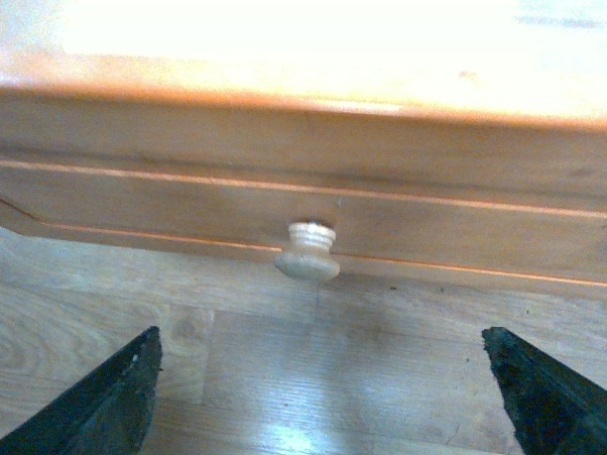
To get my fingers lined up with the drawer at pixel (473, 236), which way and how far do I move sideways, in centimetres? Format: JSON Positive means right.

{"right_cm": 5.7}

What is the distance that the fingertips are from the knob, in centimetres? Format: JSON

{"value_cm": 4.2}

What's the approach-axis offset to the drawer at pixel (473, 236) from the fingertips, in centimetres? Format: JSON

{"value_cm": 4.6}

